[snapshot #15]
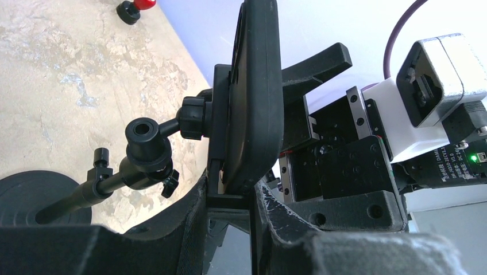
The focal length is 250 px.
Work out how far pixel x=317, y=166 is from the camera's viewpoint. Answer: around 8.0 inches
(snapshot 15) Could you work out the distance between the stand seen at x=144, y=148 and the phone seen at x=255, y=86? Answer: around 4.0 inches
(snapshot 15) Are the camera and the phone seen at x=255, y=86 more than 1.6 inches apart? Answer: yes
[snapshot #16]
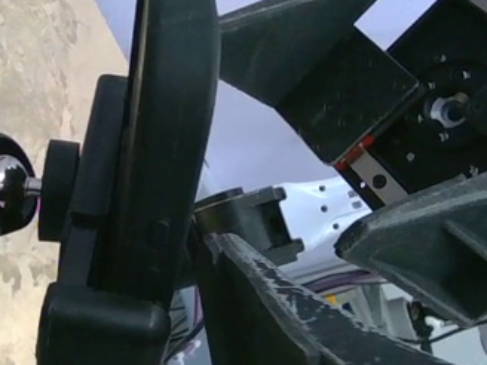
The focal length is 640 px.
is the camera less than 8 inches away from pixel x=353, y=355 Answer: yes
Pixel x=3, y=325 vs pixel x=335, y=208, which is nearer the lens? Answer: pixel x=3, y=325
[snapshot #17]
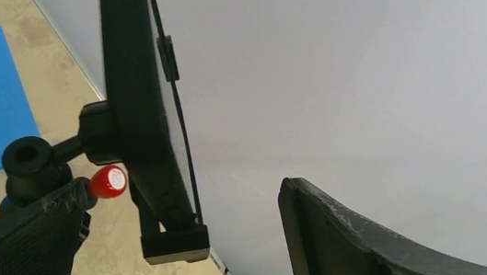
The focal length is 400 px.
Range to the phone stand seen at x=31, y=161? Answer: around 5.8 inches
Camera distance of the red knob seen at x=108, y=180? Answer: around 16.0 inches
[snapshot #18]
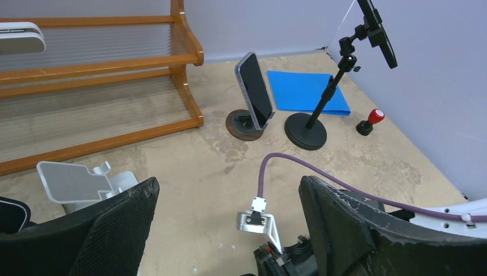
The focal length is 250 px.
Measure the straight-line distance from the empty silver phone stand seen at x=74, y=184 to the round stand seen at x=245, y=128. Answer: around 13.7 inches
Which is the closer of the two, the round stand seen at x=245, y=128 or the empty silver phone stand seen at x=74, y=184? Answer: the empty silver phone stand
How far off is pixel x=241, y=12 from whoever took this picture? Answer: around 25.6 inches
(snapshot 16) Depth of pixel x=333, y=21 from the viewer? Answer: around 10.6 inches
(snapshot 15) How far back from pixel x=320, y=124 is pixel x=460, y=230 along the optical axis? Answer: around 93.7 inches
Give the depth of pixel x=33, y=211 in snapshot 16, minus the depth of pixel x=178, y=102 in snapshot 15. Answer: -15.7 inches
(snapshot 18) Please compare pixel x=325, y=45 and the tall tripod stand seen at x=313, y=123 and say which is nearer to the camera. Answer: the tall tripod stand seen at x=313, y=123
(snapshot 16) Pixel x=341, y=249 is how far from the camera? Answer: around 7.3 inches
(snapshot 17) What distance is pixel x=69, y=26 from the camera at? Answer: around 22.1 inches
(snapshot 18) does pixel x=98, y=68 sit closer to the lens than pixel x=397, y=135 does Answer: yes
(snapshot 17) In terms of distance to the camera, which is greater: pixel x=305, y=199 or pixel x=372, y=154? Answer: pixel x=372, y=154
